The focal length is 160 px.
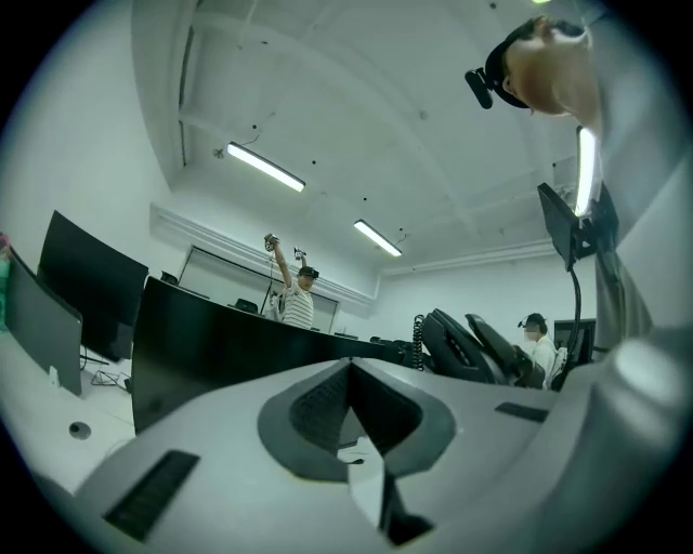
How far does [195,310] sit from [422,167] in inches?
105.86

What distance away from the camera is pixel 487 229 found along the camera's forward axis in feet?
8.288

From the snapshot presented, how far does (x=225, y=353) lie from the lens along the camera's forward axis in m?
0.274

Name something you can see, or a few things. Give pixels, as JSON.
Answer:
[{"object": "telephone", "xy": [466, 347]}]

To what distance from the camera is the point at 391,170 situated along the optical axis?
6.961 feet

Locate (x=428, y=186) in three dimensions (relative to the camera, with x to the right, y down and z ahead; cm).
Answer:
(125.7, -141.0, 218.9)

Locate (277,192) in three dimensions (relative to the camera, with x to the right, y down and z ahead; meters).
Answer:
(-1.419, -1.758, 2.987)

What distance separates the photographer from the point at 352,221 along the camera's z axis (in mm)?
3446

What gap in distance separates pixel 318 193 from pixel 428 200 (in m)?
1.964

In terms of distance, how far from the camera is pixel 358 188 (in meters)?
2.603

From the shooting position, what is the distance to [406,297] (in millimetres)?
3835

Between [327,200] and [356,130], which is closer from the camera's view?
[356,130]

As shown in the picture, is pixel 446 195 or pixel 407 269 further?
pixel 407 269

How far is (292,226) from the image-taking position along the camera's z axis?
3.427 metres

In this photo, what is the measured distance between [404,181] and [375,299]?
2986 mm

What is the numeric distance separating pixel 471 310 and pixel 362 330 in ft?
9.207

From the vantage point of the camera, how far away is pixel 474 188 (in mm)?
1906

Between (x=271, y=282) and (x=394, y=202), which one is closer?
(x=394, y=202)
